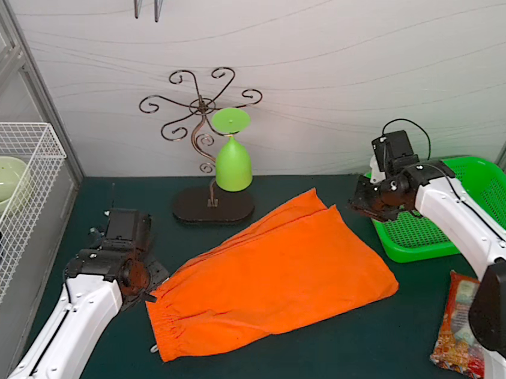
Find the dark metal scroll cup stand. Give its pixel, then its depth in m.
(213, 204), 1.150 m
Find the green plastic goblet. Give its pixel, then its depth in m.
(234, 172), 0.940 m
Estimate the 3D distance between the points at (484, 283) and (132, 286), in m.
0.460
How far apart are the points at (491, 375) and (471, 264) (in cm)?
16.4
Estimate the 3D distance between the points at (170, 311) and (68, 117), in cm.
56.8
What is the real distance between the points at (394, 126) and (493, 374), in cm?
42.0
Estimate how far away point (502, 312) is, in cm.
53.8
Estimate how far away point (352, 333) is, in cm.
93.7
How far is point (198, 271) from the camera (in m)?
0.970
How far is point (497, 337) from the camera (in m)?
0.550
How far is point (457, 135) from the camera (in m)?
1.170
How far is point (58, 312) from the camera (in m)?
0.511
